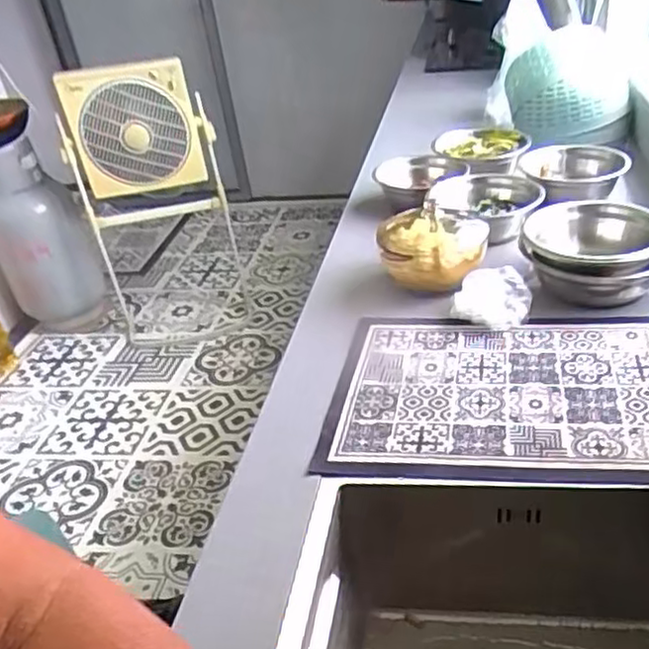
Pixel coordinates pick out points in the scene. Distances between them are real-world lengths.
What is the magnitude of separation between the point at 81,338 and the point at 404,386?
219.9 cm

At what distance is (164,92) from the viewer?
2381 mm

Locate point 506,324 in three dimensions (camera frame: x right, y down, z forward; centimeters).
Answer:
(23.9, 0.5, 87.5)

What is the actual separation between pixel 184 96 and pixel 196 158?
9.17 inches

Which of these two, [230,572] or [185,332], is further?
[185,332]

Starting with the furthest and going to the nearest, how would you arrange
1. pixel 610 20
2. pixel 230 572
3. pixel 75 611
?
pixel 610 20 > pixel 230 572 > pixel 75 611

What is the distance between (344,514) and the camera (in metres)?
0.696

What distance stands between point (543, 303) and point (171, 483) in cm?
135.4

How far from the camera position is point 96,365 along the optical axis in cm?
259.6

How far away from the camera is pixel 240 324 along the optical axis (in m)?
2.733

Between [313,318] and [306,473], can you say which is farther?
[313,318]

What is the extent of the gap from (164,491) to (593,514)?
1405 millimetres

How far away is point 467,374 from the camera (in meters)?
0.803

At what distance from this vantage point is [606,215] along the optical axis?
96.4 centimetres

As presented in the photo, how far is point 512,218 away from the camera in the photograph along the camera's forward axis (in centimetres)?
105.8

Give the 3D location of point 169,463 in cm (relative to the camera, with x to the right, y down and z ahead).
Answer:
(-43.8, 42.0, 204.0)

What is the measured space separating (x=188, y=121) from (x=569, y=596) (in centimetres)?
203.7

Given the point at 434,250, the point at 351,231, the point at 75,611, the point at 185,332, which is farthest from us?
the point at 185,332

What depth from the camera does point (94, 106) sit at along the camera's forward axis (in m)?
2.433

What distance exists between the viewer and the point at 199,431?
85.54 inches

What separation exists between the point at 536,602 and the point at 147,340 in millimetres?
2122

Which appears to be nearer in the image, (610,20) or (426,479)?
(426,479)

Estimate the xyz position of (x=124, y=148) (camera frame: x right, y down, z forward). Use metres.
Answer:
(-0.645, -0.561, 2.478)
